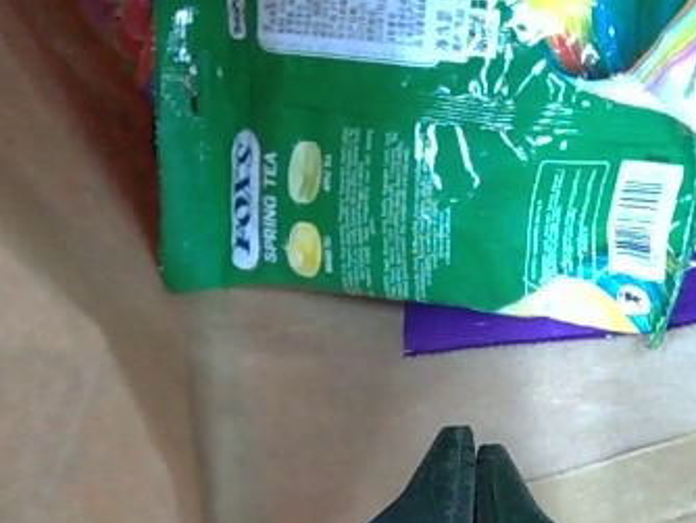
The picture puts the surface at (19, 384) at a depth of 15.3 cm.
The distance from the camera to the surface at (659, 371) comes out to 23.7 cm.
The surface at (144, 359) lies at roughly 21.1 cm from the camera.
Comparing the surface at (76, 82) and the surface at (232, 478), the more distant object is the surface at (76, 82).
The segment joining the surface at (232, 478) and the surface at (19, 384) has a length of 8.3 cm.
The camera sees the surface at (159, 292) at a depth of 25.9 cm.
